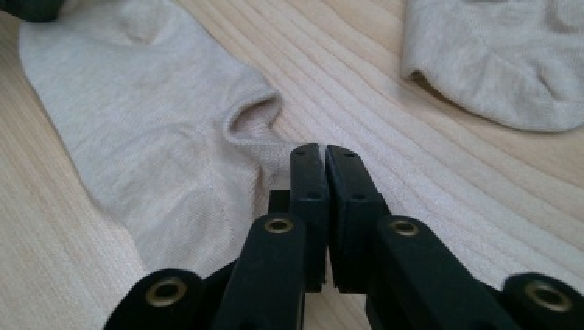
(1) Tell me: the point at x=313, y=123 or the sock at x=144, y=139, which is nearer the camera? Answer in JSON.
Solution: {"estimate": "sock at x=144, y=139"}
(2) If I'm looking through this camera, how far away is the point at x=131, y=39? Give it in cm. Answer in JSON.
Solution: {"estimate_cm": 15.3}
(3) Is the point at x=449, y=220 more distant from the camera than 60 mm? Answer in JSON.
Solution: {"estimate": true}
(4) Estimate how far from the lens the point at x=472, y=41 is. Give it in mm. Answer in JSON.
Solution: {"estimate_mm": 141}
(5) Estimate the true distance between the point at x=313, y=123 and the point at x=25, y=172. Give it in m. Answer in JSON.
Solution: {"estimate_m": 0.123}
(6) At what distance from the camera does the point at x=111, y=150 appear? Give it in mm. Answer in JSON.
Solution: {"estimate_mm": 121}
